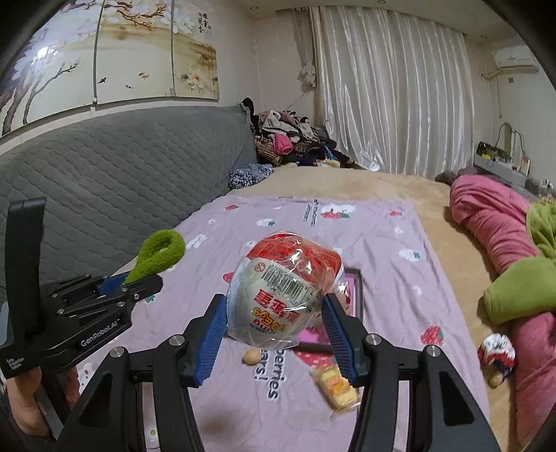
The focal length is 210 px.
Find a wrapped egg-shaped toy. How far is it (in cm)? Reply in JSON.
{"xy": [283, 299], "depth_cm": 9.7}
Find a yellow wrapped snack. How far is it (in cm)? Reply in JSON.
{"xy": [337, 386], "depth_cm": 27.2}
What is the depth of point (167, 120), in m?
0.864
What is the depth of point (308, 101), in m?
2.201
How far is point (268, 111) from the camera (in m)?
1.882
